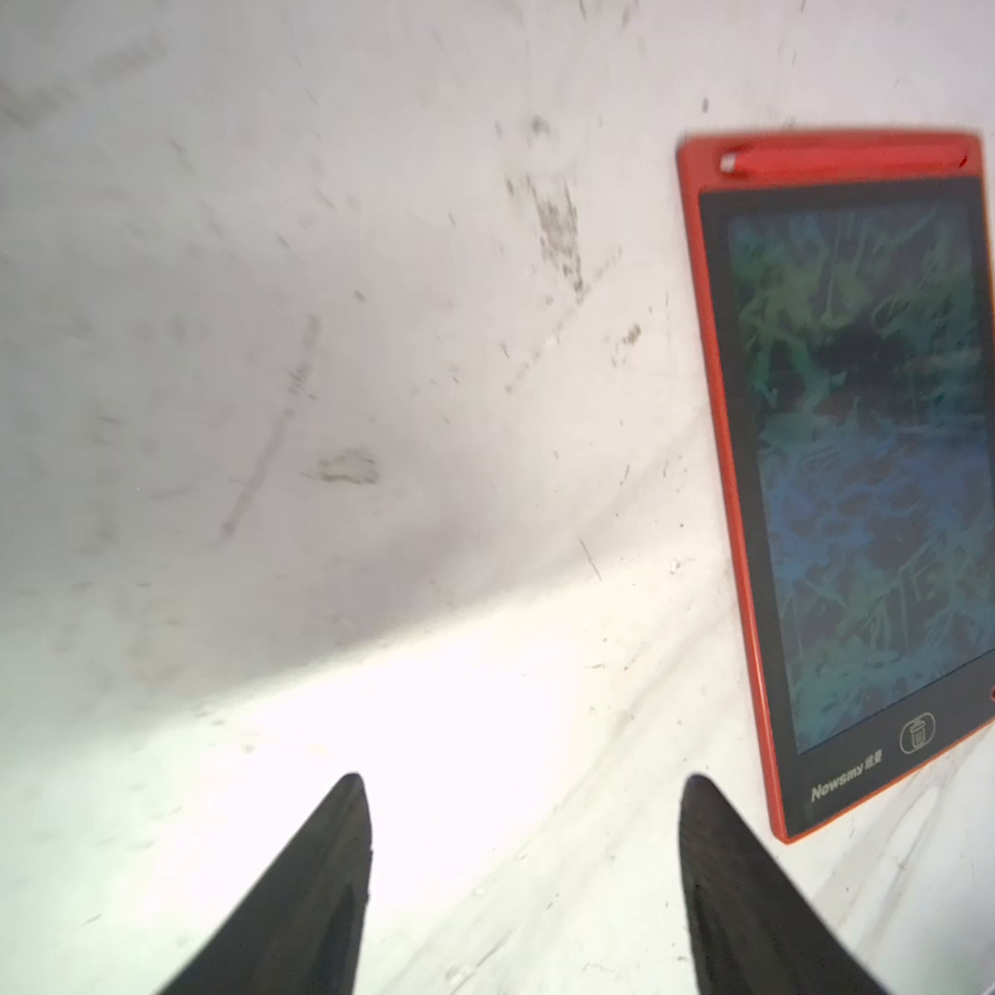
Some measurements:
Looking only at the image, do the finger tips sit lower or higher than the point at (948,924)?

Higher

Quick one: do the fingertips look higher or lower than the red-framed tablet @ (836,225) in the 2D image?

Lower

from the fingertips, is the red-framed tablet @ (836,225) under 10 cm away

No

